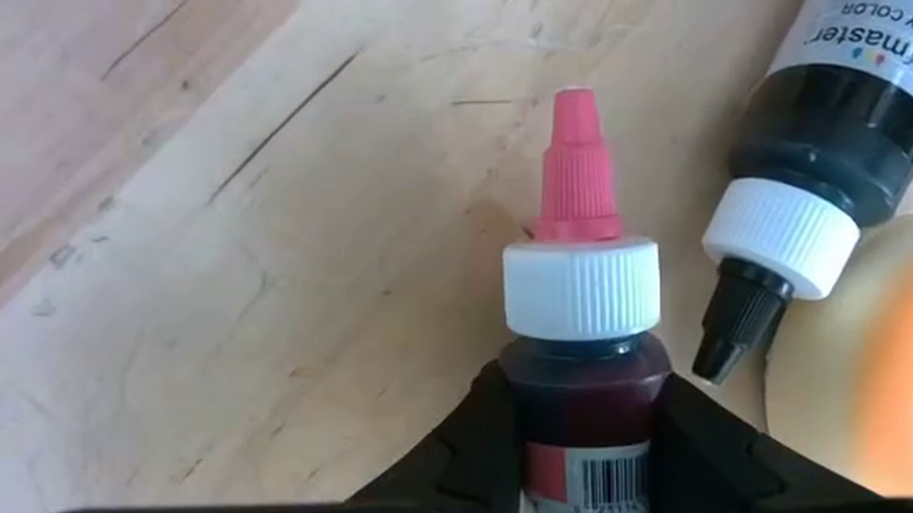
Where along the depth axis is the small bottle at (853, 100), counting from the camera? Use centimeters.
~9.8 cm

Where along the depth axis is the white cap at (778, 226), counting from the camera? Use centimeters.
~10.2 cm

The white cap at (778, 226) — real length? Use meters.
~0.026 m

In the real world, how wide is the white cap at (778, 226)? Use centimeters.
~1.6 cm

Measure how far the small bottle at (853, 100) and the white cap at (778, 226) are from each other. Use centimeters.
~2.6 cm

